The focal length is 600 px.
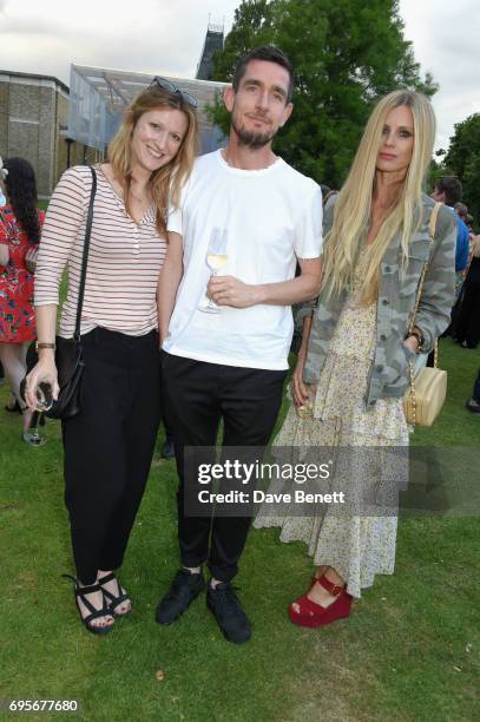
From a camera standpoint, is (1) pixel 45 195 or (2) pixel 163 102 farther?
(1) pixel 45 195

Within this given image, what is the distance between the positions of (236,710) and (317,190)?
6.93 feet

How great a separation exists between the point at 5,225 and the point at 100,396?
2.46 m

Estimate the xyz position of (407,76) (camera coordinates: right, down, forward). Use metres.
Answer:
(6.93, -11.78, 24.75)

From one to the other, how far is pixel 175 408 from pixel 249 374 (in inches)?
14.4

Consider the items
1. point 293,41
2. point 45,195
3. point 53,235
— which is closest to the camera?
point 53,235

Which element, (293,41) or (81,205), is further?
(293,41)

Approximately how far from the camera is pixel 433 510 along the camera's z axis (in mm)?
4246

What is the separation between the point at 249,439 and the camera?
8.43 ft

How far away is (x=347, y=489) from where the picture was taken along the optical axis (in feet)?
9.18

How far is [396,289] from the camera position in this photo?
8.21ft

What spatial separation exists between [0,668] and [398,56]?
85.0 ft

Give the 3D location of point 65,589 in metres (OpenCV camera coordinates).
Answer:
(-0.88, 1.15, 3.02)

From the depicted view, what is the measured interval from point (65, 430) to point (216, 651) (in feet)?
3.97

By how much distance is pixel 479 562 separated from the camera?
364 cm

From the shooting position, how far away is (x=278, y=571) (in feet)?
11.0

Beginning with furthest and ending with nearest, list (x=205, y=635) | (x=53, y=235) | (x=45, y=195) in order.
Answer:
(x=45, y=195) → (x=205, y=635) → (x=53, y=235)

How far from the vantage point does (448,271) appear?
2.56m

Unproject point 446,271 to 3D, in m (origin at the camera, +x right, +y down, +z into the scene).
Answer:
(0.88, -0.38, 2.56)

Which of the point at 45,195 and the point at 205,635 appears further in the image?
the point at 45,195

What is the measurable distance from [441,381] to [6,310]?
10.0ft

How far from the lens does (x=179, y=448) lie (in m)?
2.68

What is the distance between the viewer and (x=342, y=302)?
2.64 metres
